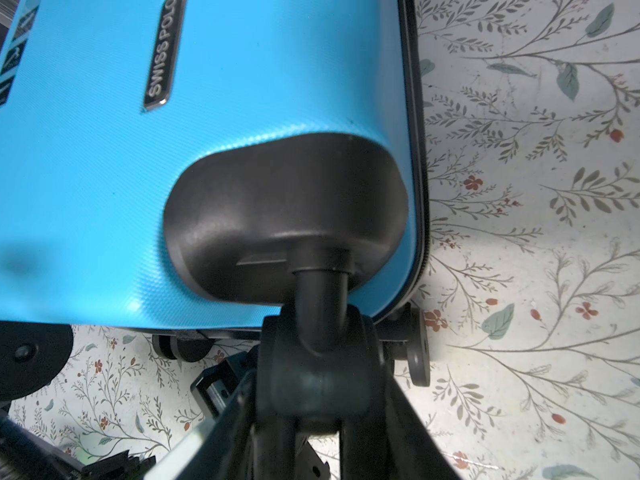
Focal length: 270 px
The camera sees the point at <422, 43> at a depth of 11.7 in.
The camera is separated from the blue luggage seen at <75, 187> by 4.5 in.
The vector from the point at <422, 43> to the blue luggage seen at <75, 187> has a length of 13.4 in.
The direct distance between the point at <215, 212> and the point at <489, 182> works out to 10.1 in.
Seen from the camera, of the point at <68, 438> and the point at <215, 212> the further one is the point at <68, 438>.
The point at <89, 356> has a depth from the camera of 17.4 in.
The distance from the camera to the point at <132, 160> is 4.1 in.
